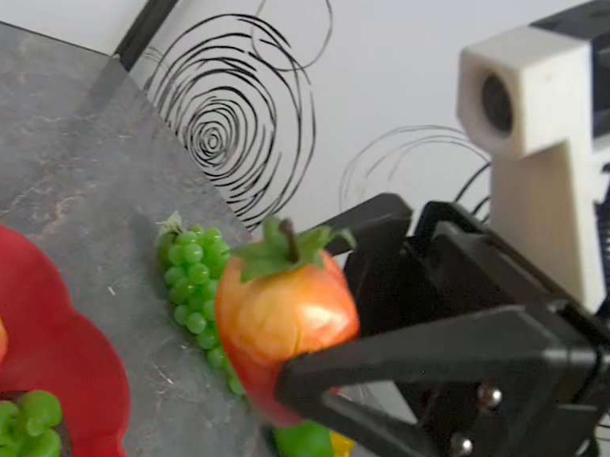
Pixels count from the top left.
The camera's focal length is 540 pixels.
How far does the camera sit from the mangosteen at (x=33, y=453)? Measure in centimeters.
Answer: 22.0cm
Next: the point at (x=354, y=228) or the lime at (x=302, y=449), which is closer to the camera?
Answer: the point at (x=354, y=228)
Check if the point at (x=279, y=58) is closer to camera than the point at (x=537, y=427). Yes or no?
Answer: no
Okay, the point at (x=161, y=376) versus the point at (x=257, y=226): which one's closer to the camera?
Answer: the point at (x=161, y=376)
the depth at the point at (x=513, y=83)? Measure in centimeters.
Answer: 18.5cm
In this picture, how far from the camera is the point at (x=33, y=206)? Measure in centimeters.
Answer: 43.1cm
